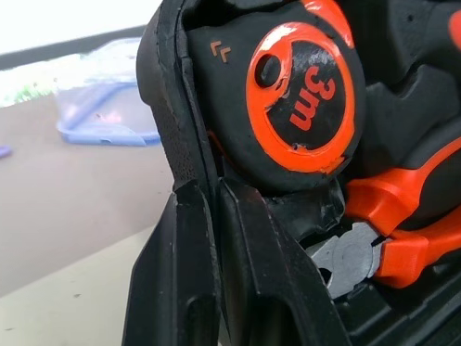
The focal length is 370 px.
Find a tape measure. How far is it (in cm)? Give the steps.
Location: (279, 83)
Opposite edges: (261, 12), (307, 187)
Size in the image = sqrt((307 - 261)**2 + (187 - 12)**2) = 181 px
Real size ~ 5.5 cm
Depth = focal length * real size / size in the image = 370 * 5.5 / 181 = 11.2 cm
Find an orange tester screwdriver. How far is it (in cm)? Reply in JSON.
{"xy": [382, 251], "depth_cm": 13.1}
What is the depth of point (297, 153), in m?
0.11
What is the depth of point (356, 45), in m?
0.14
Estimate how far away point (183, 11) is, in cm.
9.7
